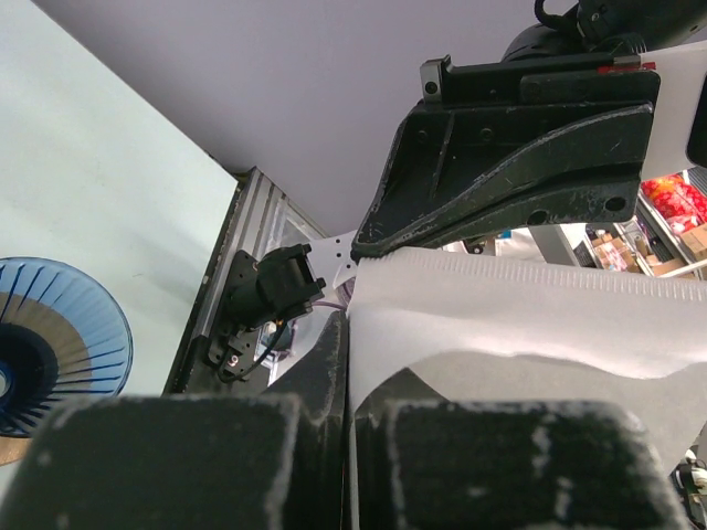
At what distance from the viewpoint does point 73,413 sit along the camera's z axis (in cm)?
3.4

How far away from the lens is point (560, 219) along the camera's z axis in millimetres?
183

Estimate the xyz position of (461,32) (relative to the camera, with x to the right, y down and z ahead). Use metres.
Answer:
(0.153, -0.348, 0.632)

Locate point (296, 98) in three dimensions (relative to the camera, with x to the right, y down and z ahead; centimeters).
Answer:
(-10.0, -27.9, 70.9)

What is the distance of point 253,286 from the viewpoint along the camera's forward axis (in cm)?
56.9

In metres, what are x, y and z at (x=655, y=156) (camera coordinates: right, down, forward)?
(0.128, -0.048, 0.183)

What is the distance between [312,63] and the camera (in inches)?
26.33

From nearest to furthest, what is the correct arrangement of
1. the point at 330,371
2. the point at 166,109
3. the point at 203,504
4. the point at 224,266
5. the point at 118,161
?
the point at 203,504
the point at 330,371
the point at 118,161
the point at 224,266
the point at 166,109

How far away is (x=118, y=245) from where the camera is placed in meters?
0.506

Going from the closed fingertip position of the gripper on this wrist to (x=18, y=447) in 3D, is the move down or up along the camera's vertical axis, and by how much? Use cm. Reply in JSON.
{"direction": "down", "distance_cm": 8.2}

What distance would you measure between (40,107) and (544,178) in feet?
1.873

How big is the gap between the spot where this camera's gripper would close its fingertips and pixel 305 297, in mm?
383

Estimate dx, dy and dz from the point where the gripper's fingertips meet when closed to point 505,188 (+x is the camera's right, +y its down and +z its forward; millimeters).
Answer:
(62, -50, 25)

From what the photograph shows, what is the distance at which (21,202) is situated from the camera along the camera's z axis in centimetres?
43.6

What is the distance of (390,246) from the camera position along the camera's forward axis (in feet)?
0.512

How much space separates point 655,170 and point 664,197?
447.4 centimetres

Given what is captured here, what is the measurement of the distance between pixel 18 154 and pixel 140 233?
0.145 meters

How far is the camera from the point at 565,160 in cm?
17.2

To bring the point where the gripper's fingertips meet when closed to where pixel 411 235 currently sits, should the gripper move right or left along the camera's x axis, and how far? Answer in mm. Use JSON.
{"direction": "right", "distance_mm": 22}

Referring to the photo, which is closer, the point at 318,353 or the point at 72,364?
the point at 318,353

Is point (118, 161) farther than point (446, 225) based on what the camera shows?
Yes

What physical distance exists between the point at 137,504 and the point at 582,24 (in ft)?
0.867

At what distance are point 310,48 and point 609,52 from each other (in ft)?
1.854

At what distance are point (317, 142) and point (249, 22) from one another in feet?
0.706

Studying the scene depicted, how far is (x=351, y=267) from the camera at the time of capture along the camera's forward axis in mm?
522

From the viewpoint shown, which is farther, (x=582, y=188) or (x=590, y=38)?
(x=590, y=38)

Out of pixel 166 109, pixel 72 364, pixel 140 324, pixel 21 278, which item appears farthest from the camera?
pixel 166 109
